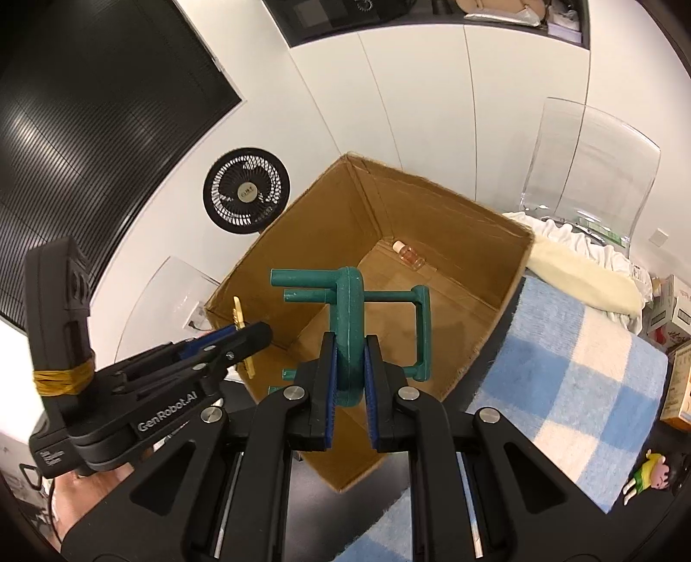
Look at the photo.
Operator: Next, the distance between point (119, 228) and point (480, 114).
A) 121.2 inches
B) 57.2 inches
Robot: B
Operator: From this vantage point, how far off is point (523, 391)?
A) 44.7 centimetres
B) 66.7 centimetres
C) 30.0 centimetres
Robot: C
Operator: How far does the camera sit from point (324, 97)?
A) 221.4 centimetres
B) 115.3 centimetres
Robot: B
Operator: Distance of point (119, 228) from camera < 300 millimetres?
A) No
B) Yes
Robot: A
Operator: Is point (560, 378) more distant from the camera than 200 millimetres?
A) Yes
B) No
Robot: A
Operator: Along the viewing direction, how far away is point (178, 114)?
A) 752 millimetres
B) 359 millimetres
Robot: A
